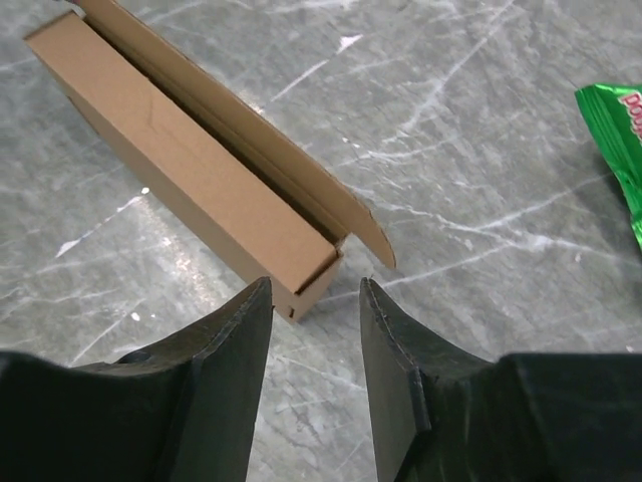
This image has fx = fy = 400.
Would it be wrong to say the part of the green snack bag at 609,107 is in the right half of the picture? no
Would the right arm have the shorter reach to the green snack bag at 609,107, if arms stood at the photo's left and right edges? yes
